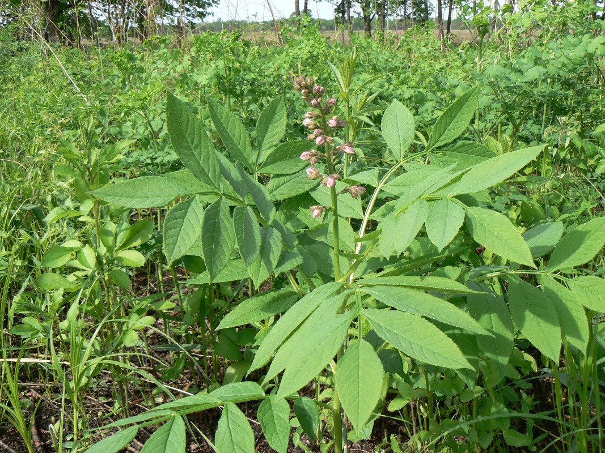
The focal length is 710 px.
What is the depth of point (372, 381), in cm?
37.4
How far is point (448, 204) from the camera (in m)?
0.421
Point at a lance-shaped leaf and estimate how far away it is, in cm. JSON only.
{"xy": [417, 337], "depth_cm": 38.3}
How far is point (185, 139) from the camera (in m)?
0.441
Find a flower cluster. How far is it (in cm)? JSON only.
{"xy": [323, 136], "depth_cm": 44.6}
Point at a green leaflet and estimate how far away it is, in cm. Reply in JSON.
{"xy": [425, 306], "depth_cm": 40.2}
